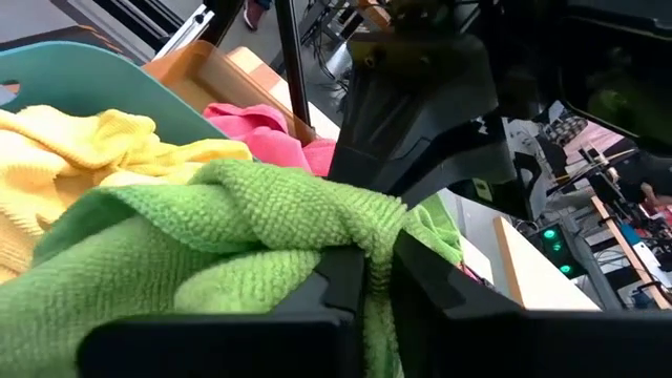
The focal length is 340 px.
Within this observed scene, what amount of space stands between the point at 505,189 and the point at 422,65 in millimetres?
69

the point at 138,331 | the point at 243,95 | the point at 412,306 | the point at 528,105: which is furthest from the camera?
the point at 243,95

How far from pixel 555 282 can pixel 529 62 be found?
1.126 m

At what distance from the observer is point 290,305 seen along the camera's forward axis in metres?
0.061

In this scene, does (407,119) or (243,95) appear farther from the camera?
(243,95)

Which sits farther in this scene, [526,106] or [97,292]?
[526,106]

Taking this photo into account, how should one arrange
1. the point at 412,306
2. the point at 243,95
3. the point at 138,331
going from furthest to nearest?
the point at 243,95 → the point at 412,306 → the point at 138,331

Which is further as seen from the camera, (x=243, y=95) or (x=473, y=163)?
(x=243, y=95)

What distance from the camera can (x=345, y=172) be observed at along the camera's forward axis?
13.7 centimetres

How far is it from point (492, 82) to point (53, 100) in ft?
1.063

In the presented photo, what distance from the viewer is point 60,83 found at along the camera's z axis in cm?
27.2

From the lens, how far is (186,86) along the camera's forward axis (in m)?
0.459

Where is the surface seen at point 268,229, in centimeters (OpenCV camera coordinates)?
(-1.6, 1.0, 8.3)

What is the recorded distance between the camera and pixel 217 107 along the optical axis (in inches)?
18.35

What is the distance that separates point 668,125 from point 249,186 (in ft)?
0.449

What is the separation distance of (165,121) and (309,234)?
0.933 feet

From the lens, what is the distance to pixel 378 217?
90 mm

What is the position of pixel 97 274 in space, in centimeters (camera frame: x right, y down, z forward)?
(-5.7, 2.1, 8.1)

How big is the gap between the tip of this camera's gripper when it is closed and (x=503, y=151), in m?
0.071

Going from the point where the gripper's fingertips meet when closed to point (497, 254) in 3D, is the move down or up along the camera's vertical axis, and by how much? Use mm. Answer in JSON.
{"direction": "down", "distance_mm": 164}

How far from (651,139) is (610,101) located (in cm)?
1.9

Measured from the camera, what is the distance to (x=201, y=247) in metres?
0.085

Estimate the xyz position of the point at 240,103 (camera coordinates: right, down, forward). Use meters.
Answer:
(-0.135, -0.123, 0.496)

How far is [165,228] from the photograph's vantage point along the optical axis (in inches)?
3.24

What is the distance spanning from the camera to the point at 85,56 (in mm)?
273

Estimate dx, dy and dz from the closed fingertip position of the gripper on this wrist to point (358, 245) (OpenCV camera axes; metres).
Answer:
(-0.004, -0.004, -0.022)

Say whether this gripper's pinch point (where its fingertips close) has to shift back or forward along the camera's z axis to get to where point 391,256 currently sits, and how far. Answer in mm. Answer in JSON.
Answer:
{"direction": "back", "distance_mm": 21}
